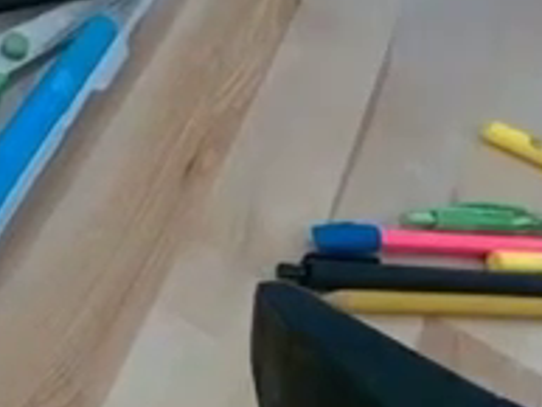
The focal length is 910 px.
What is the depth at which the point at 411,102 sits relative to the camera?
419 millimetres

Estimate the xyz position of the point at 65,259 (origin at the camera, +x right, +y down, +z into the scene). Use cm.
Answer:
(-6.6, 1.8, 29.0)

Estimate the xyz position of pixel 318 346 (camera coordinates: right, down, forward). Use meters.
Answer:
(0.004, 0.014, 0.091)

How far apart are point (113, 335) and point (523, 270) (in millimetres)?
168

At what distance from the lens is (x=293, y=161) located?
36.4 centimetres

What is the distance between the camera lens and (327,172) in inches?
14.50

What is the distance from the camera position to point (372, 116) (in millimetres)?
402

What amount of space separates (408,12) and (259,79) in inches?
4.37

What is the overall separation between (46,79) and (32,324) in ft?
0.292

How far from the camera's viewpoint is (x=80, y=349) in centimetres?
27.3

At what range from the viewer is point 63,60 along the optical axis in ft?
1.047

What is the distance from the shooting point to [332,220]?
35.5cm

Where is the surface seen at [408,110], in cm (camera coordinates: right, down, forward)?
(5.6, -4.0, 41.4)

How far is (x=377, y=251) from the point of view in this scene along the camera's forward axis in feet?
1.145

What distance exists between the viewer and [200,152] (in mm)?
345

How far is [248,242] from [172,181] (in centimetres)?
3.5
